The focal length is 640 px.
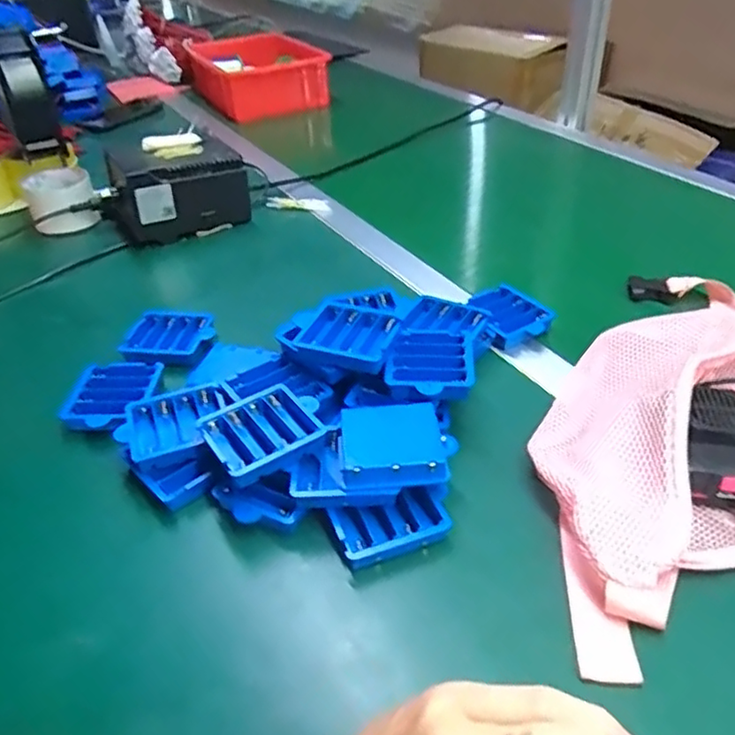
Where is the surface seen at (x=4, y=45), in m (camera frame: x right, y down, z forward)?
(-0.402, -0.357, 0.707)

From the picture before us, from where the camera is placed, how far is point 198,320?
0.59 m

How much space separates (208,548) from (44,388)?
0.904 feet

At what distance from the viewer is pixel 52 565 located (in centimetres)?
41.7

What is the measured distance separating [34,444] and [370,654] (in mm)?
321

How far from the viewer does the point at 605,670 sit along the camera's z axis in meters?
0.33

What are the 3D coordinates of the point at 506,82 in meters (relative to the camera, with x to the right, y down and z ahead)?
(0.339, -0.694, 1.554)

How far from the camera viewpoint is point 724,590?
0.36 meters

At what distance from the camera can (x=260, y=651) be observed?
35.9 centimetres

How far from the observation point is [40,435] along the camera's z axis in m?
0.51

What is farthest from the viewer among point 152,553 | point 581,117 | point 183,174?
point 581,117

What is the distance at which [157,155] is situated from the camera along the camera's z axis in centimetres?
72.9

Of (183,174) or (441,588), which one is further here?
(183,174)

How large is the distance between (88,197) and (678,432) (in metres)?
0.69

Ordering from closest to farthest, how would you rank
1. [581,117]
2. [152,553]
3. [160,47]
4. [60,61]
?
[152,553]
[581,117]
[60,61]
[160,47]

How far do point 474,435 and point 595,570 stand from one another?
0.515 feet

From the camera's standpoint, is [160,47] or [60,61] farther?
[160,47]

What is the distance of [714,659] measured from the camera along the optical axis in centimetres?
34.0

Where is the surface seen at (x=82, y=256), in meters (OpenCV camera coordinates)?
(-0.326, -0.127, 0.730)

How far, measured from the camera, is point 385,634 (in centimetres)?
36.3

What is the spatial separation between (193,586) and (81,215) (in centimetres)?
54.7

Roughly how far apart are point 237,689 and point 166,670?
4.5cm
